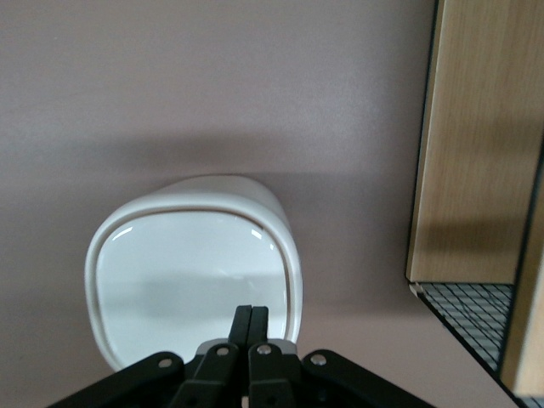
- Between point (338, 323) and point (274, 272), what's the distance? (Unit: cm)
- The distance is about 18.7 centimeters.
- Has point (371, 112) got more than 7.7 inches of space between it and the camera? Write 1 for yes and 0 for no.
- 1
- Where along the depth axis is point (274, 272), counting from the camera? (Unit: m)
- That's 0.194 meters.
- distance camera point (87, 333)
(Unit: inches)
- The depth is 13.7 inches.
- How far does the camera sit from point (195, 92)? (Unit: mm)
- Depth: 293 millimeters.
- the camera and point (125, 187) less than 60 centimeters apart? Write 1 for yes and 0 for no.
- 1
